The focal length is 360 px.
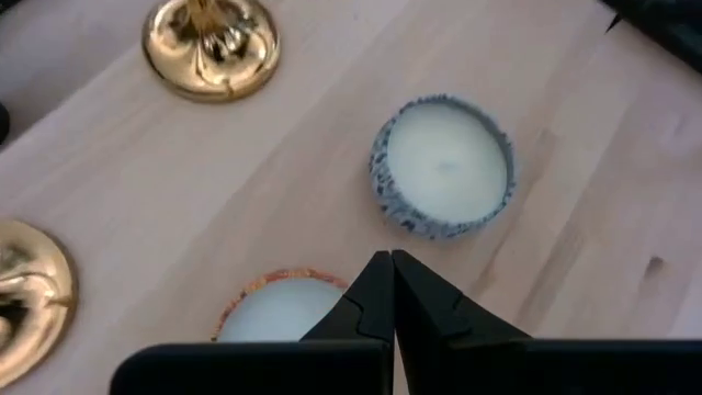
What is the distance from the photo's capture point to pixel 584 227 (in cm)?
35.5

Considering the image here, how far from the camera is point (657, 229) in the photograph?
0.369 meters

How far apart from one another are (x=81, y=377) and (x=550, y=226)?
37.0 centimetres

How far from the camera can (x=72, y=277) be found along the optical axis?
142 millimetres

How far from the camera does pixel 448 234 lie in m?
0.149

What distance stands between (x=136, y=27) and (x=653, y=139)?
1.824 ft

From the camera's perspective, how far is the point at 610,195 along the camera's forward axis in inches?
14.58

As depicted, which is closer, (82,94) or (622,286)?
(82,94)

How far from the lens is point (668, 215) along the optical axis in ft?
1.232

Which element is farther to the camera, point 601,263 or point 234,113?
point 601,263

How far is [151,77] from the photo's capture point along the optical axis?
17.1 centimetres

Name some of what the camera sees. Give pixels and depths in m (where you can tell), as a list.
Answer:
- orange-rimmed candle (279, 309)
- speckled blue-rimmed candle (445, 165): 0.155 m

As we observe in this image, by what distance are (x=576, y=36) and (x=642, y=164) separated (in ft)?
0.827

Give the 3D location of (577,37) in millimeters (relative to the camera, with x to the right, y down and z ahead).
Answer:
(140, -102, 220)

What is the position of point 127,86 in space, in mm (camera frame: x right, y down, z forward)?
(-108, -55, 168)

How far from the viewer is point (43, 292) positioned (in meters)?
0.135

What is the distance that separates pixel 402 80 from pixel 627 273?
323mm

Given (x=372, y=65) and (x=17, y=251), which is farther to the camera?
(x=372, y=65)
